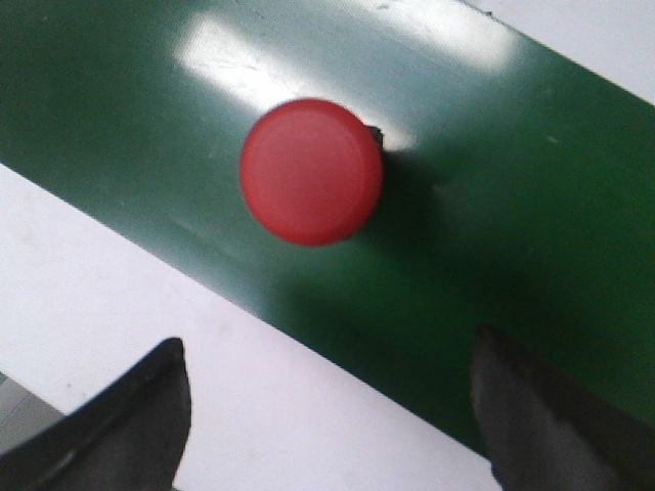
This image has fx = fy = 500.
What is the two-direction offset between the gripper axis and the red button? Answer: left by 0.6 cm; up by 4.5 cm
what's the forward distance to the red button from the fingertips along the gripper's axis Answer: 0.9 cm
